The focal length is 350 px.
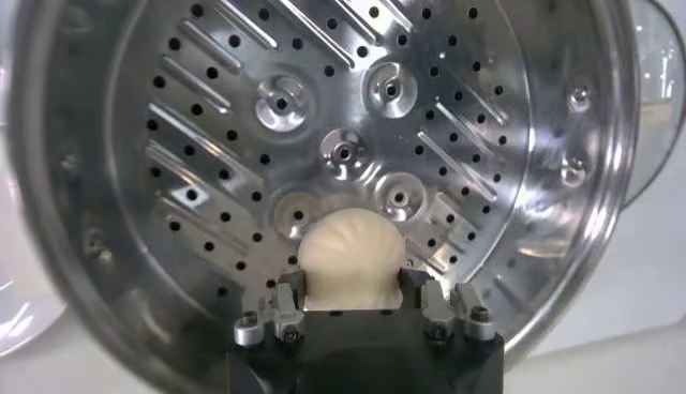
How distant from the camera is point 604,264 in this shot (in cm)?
50.1

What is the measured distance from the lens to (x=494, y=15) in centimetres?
22.8

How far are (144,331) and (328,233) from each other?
0.12m

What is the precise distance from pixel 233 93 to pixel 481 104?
16.6 cm

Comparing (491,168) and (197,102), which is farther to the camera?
(491,168)

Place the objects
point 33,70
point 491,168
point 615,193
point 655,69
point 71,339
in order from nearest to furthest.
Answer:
point 33,70 → point 615,193 → point 491,168 → point 71,339 → point 655,69

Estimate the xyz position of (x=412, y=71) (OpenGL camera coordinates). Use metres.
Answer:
(0.044, 0.087, -0.231)

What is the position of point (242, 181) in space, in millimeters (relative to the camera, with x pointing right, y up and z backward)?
(-65, 14, -225)

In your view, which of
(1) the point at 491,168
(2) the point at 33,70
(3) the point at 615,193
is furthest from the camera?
(1) the point at 491,168

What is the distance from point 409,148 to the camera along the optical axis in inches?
9.50

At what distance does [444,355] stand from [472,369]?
0.037 ft

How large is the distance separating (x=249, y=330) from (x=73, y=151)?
113 millimetres

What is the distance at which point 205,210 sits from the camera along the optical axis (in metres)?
0.22

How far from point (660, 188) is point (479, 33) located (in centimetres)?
44.5

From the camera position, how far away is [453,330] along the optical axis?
15.3cm

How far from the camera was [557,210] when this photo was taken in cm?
23.4

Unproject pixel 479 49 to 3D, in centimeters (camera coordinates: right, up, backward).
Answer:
(9.1, 10.4, -23.7)

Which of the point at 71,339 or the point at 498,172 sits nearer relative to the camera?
the point at 498,172

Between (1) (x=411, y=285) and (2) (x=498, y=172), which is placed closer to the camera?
(1) (x=411, y=285)

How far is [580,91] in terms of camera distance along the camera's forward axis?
0.21 metres

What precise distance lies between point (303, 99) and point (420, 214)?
0.11 m

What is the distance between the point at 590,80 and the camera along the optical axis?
0.679 ft

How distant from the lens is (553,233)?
0.762 feet
